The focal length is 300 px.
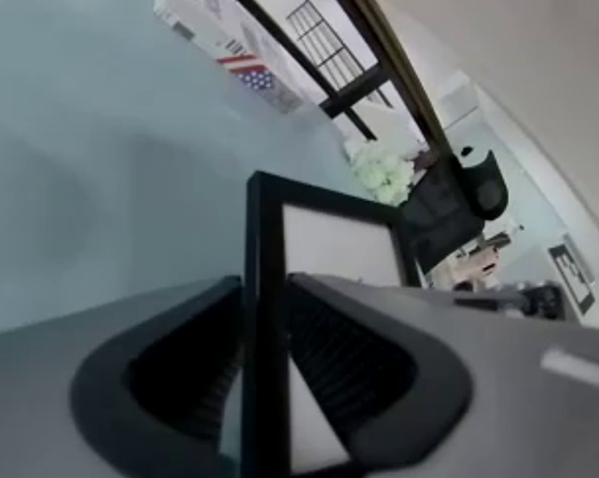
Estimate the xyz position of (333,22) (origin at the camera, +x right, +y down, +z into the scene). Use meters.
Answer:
(0.879, -4.356, 5.034)

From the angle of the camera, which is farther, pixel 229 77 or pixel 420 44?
pixel 420 44

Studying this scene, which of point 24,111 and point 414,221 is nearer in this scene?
point 24,111

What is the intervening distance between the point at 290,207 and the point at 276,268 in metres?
0.034

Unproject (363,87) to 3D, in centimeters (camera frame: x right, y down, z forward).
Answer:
(20.3, -43.1, 79.3)

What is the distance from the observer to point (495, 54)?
3242mm

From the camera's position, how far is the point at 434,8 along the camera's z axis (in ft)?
12.304

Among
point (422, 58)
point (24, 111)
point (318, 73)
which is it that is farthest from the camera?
point (422, 58)

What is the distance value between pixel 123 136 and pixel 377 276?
6.55 inches

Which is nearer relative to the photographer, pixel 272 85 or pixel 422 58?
pixel 272 85

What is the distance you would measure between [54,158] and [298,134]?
36.2 centimetres

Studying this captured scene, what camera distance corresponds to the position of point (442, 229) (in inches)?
48.48

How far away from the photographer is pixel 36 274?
92mm

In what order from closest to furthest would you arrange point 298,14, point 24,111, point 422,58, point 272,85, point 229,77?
1. point 24,111
2. point 229,77
3. point 272,85
4. point 422,58
5. point 298,14

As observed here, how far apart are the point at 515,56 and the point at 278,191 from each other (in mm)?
4725

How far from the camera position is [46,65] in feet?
0.352

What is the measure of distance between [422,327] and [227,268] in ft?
0.451

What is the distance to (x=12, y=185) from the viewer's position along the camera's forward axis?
3.46 inches

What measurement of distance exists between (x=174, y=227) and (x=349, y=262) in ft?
0.323

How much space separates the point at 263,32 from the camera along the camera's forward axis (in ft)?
1.349

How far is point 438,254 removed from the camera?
130.6 centimetres

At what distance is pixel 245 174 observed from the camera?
25.1 centimetres

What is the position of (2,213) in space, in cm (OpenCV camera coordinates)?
(-11.2, 0.0, 8.3)
